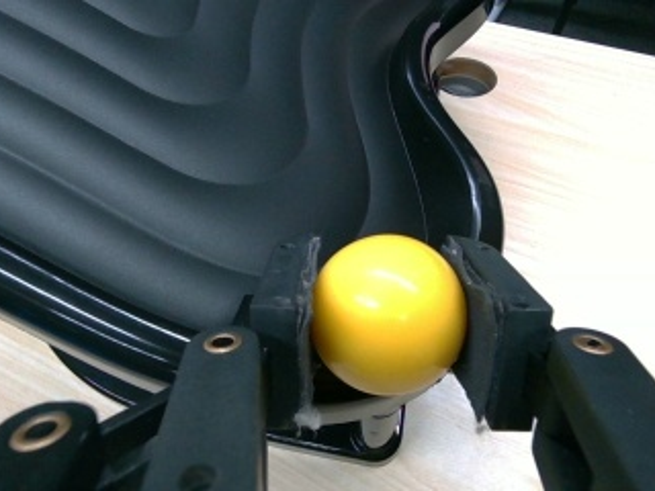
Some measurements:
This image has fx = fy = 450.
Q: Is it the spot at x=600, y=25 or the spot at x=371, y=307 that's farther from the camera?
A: The spot at x=600, y=25
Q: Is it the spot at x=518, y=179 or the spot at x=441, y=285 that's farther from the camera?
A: The spot at x=518, y=179
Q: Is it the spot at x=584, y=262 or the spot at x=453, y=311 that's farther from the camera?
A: The spot at x=584, y=262
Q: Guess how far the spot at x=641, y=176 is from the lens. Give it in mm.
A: 277 mm
